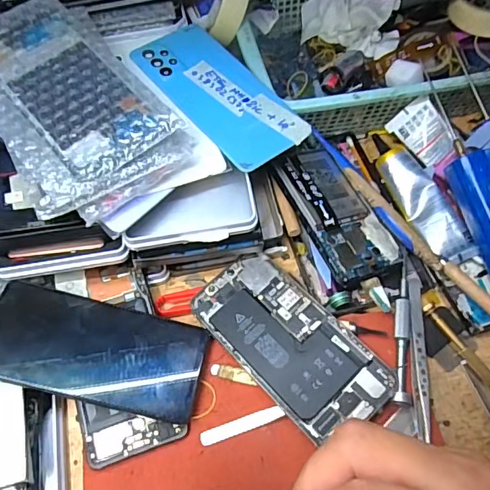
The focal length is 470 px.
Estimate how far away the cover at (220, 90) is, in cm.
38.8
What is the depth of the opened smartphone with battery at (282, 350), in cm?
35.8
